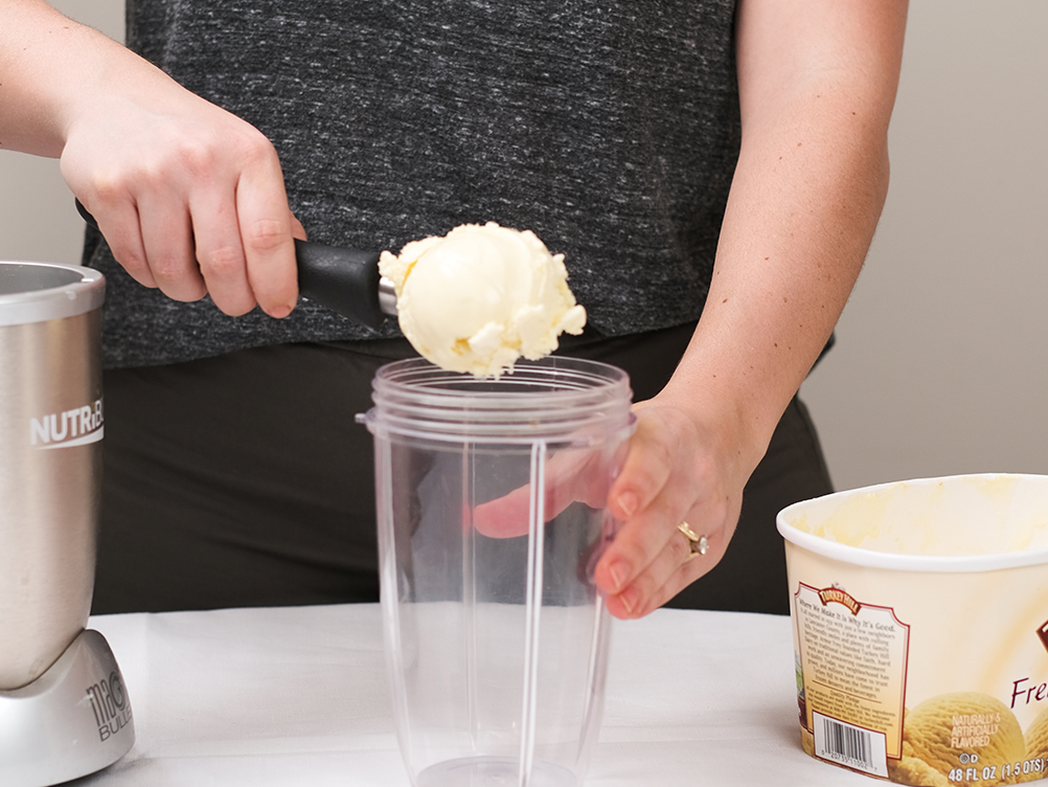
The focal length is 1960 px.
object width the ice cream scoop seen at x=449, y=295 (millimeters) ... 51
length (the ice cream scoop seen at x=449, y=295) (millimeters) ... 192
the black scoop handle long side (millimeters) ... 120
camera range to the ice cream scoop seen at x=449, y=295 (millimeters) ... 713
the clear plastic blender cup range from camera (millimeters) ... 746
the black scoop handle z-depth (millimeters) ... 752
